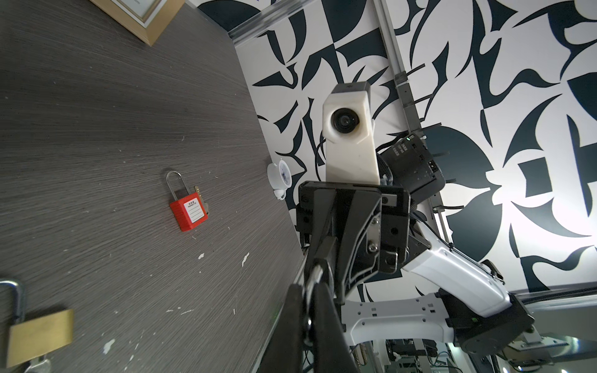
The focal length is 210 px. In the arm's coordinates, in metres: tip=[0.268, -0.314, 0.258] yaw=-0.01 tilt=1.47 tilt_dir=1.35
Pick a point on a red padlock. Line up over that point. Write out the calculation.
Red padlock: pixel (187, 207)
Spot straight below the gripper: left of the picture
Offset right in the picture ≈ 0.047 m
Offset up in the picture ≈ 0.176 m
Picture right, in the arm's axes = (cos(yaw), sin(yaw)) = (cos(-0.01), sin(-0.01)) = (1.000, -0.010)
Picture up, in the arm's axes = (-sin(yaw), cos(yaw)) = (0.010, 1.000)
Move = offset right * picture right + offset up * picture up = 0.047 * (1.000, -0.010) + 0.176 * (0.010, 1.000) = (0.049, 0.176) m
Goal = tip + move = (0.268, -0.314) + (0.049, 0.176) = (0.317, -0.138) m
Length of the move = sqrt(0.049^2 + 0.176^2) = 0.183 m
Lined up before the move (within 0.02 m)? 0.183 >= 0.02, so no
